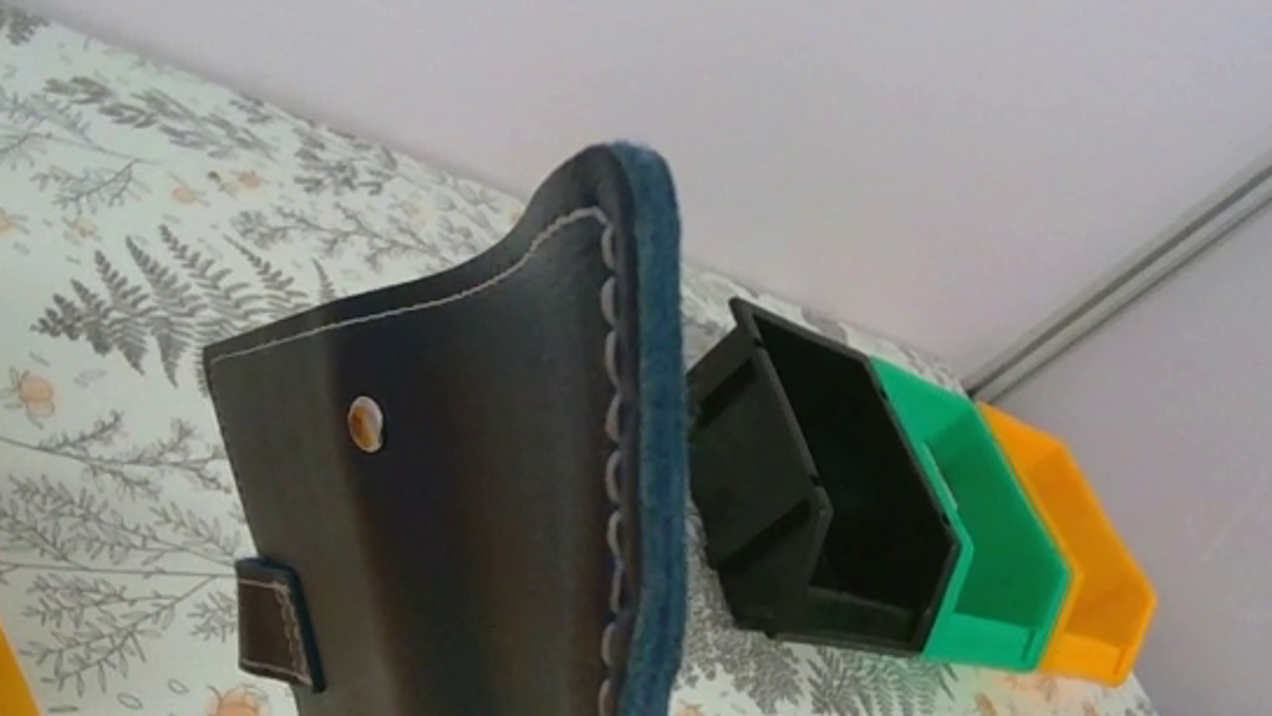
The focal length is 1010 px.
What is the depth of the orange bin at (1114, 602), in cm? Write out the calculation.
True span ≈ 18.1 cm
Opposite edges: (1055, 439), (1107, 683)
Span in pixels = √((1107 - 1055)² + (683 - 439)²) = 249 px
Distance = focal length · true span / span in pixels = 1010 · 18.1 / 249 = 73.4 cm
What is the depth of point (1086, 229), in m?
0.839
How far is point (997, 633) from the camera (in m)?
0.590
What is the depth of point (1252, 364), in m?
0.822
